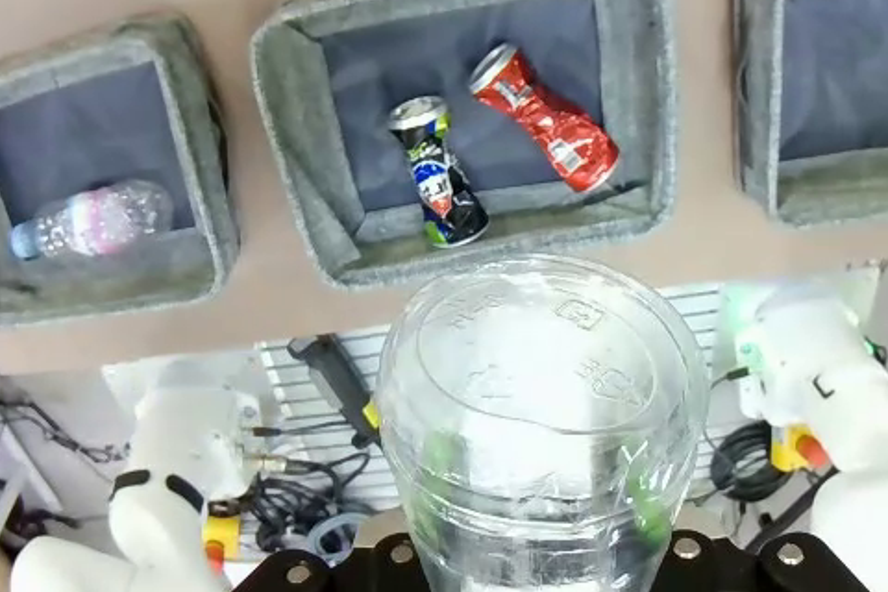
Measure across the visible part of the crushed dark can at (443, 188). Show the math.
Actual span: about 12.0 cm
Edge pixels: (410, 99), (463, 243)
Span in the image = sqrt((463 - 410)^2 + (243 - 99)^2) = 153 px
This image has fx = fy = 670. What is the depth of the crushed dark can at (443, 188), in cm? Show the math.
Depth = focal length * actual span / span in the image = 670 * 12.0 / 153 = 52.5 cm
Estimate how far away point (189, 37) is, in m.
0.464
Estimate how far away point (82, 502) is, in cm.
202.7
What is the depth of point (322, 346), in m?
0.786
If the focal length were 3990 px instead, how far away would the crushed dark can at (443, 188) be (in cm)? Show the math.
Depth = focal length * actual span / span in the image = 3990 * 12.0 / 153 = 312.9 cm
